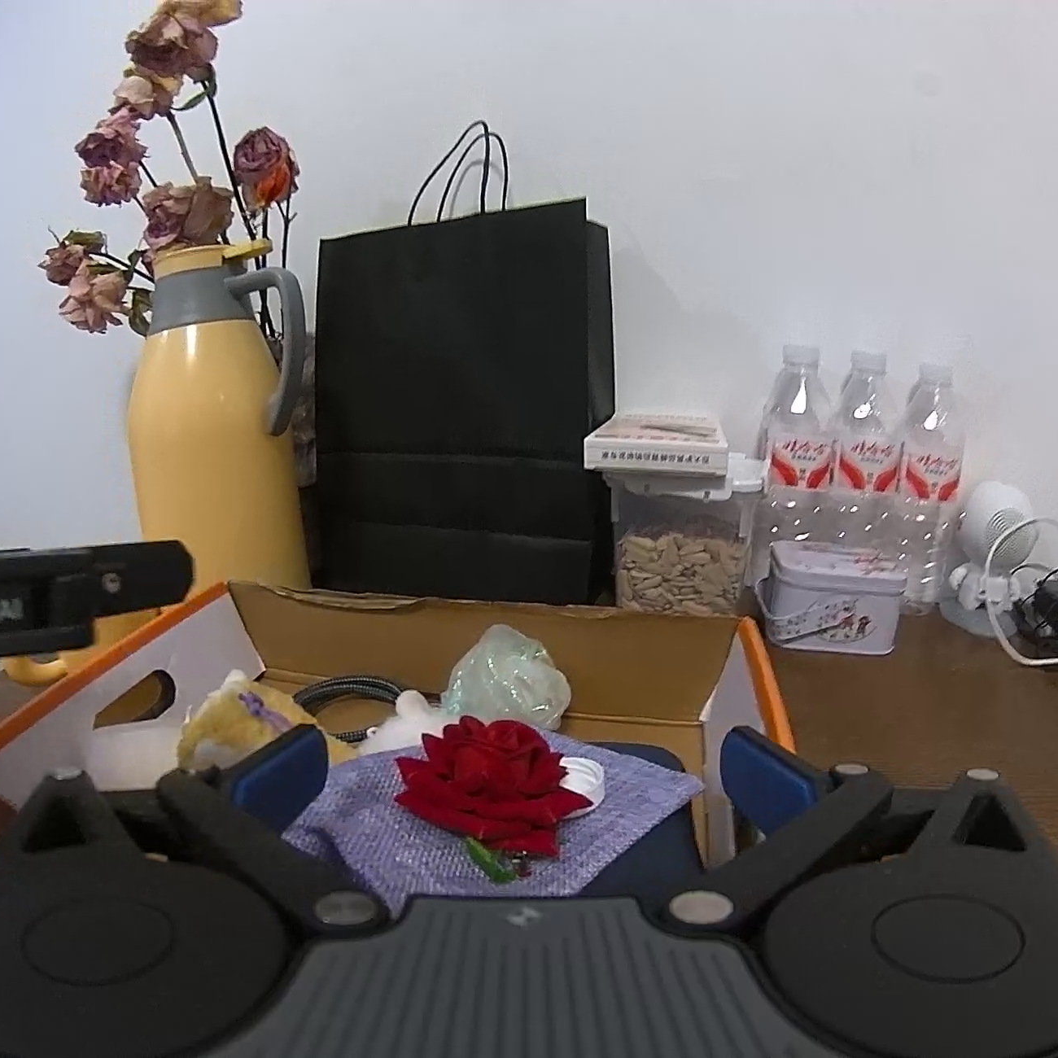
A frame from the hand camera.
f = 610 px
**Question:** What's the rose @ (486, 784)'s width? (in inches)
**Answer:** 2.0 in

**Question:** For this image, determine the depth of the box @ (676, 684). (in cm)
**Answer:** I'd estimate 32.7 cm.

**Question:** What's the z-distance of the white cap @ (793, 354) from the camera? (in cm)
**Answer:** Maybe 44.2 cm.

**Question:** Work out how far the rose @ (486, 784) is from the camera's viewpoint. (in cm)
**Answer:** Maybe 17.3 cm.

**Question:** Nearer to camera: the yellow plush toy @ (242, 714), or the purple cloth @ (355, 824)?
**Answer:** Pretty sure it's the purple cloth.

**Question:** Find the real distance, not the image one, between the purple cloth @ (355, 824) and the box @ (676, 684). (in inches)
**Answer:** That's roughly 8.4 in.

